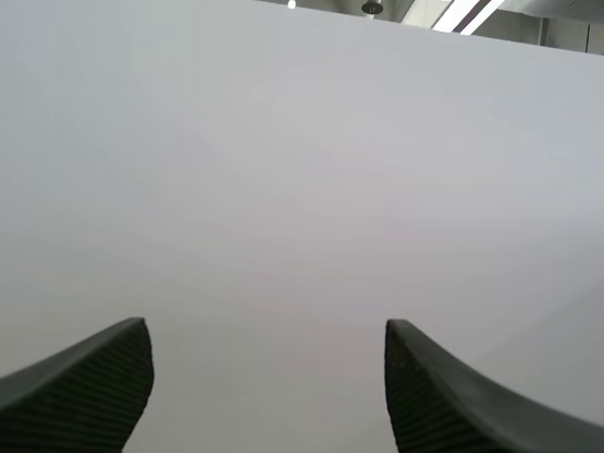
Measured from the camera, the spot at pixel x=510, y=372 is 38.0 cm away.
The distance between the lens and the spot at pixel x=404, y=419 is 9.5 cm.
The spot at pixel x=398, y=16 has a depth from the camera of 261.5 cm.
The spot at pixel x=276, y=152 appears at a camera distance of 36.6 cm.
